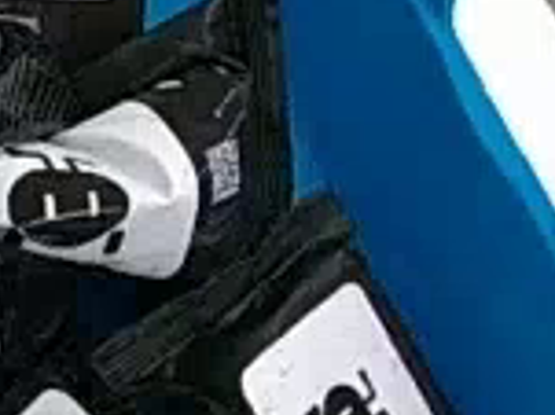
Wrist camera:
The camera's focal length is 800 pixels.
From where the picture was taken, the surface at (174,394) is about 20.0 cm away.
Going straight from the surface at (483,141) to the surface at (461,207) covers 2.3 cm.
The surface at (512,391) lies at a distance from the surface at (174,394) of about 11.2 cm.
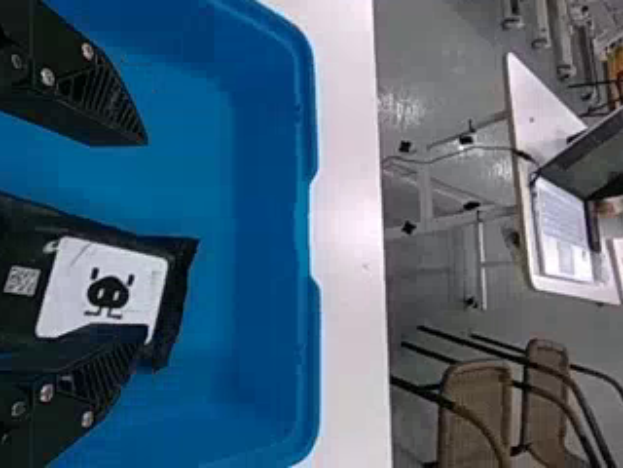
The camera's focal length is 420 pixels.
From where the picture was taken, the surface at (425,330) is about 181.3 cm away.
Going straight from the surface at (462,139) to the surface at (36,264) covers 121.3 cm.
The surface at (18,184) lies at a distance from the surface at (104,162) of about 5.5 cm.
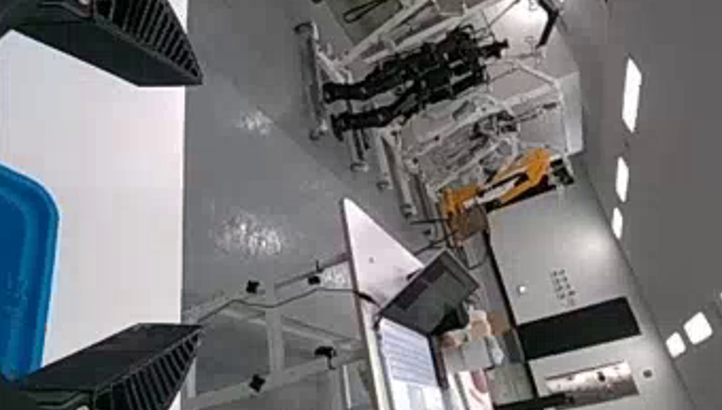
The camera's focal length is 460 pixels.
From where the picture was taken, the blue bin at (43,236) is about 28.5 cm away.
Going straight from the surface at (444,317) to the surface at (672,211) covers 525.9 cm.
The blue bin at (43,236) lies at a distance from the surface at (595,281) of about 938.1 cm.
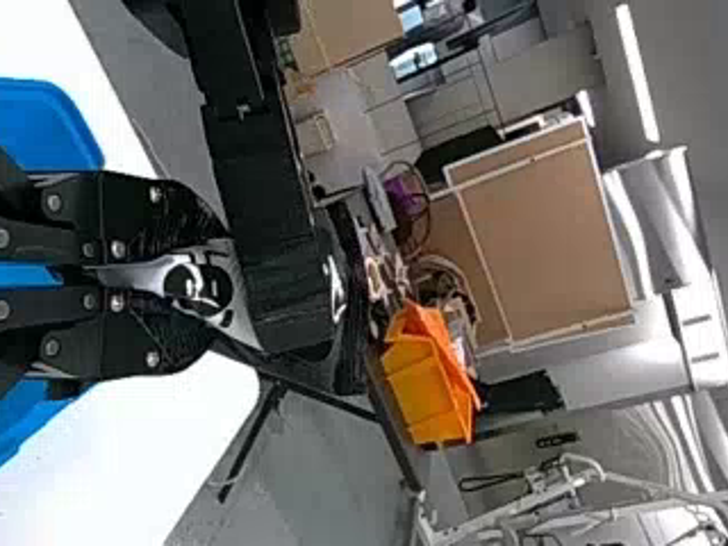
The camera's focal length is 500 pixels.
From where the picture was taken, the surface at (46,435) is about 39.1 cm away.
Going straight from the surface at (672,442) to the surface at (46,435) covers 497.3 cm.
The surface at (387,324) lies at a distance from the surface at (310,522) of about 116.0 cm.
